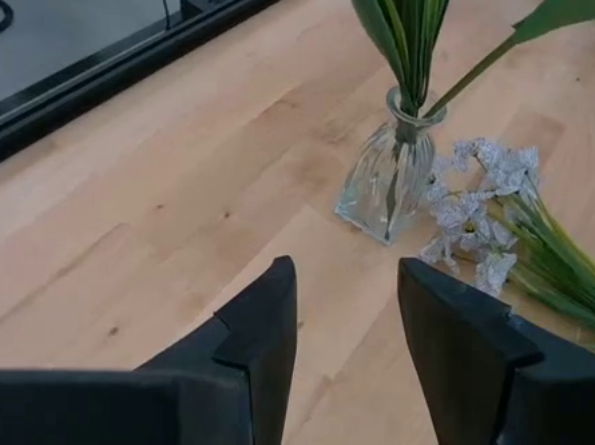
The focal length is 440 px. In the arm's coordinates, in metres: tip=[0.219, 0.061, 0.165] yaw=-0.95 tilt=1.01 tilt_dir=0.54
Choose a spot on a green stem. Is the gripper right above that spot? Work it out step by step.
Green stem: at (445, 99)
Spot straight below the gripper: (285, 424)
Error right in the image ≈ 0.074 m
Error up in the image ≈ 0.141 m
Image right, in the arm's axes = (cos(yaw), sin(yaw)) = (cos(-0.95), sin(-0.95)) = (0.582, -0.813)
Image up, in the arm's axes = (-sin(yaw), cos(yaw)) = (0.813, 0.582)
Move = error right * image right + error up * image up = 0.074 * (0.582, -0.813) + 0.141 * (0.813, 0.582) = (0.158, 0.022) m
New position = tip + move = (0.219, 0.061) + (0.158, 0.022) = (0.377, 0.083) m
Distance to move = sqrt(0.158^2 + 0.022^2) = 0.160 m
Lined up (within 0.02 m)? 0.160 >= 0.02, so no
